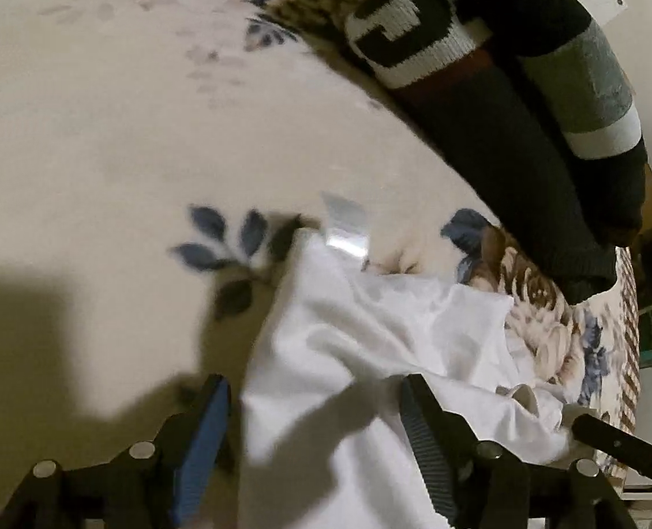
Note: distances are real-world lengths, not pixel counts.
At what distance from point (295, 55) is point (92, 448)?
22.0 centimetres

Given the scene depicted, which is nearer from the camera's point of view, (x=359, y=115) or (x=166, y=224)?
(x=166, y=224)

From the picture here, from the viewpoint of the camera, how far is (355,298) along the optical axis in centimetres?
13.8

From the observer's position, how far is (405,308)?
0.149m

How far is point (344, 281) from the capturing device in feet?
0.453

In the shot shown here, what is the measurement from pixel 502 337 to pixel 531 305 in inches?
2.58

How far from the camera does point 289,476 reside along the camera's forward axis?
10.9 centimetres

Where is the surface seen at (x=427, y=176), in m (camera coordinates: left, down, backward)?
(-0.062, -0.054, -0.207)

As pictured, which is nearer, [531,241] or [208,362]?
[208,362]

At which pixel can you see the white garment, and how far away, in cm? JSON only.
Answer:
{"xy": [369, 333], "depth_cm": 13.4}

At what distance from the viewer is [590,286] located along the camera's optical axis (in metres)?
0.246

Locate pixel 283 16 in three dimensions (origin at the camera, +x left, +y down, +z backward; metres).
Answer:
(0.027, -0.167, -0.195)

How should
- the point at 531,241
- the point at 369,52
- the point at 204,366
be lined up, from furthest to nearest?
the point at 531,241
the point at 369,52
the point at 204,366

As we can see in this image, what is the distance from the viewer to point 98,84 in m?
0.126

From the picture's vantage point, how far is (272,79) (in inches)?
6.82

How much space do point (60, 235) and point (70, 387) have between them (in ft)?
0.181

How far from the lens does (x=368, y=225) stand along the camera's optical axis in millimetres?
166

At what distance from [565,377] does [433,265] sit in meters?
0.166
